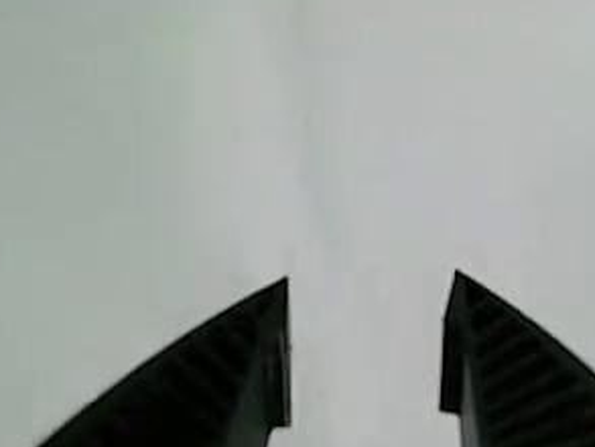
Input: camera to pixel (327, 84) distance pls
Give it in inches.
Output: 17.5 inches
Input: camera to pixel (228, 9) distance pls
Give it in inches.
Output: 19.7 inches
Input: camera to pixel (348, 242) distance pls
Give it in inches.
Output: 15.4 inches
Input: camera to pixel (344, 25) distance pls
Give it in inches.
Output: 18.1 inches
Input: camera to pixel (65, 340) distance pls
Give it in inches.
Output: 17.0 inches
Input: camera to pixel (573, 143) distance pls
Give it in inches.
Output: 14.6 inches
